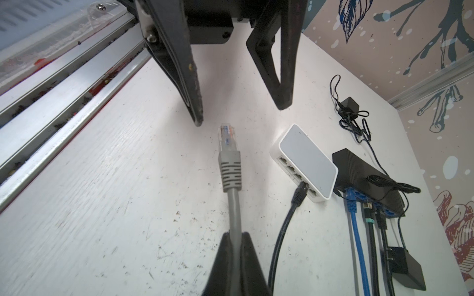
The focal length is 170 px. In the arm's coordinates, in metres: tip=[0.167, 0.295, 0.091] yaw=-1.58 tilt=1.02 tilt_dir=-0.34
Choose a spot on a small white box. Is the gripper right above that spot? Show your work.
Small white box: pixel (295, 152)
Going straight down, the gripper lands at: (193, 239)
Gap right in the picture ≈ 0.130 m
Gap up in the picture ≈ 0.102 m
Picture right, in the arm's axes = (cos(yaw), sin(yaw)) = (cos(-1.58), sin(-1.58)) = (-0.009, -1.000)
Picture up, in the arm's axes = (-sin(yaw), cos(yaw)) = (1.000, -0.009)
Move = gap right × picture right + gap up × picture up = 0.130 × (-0.009, -1.000) + 0.102 × (1.000, -0.009) = (0.101, -0.131) m
Goal = tip + move = (0.167, 0.295) + (0.101, -0.131) = (0.268, 0.164) m
Length of the move = √(0.101² + (-0.131)²) = 0.165 m
Lined up (within 0.02 m)? 0.165 ≥ 0.02, so no
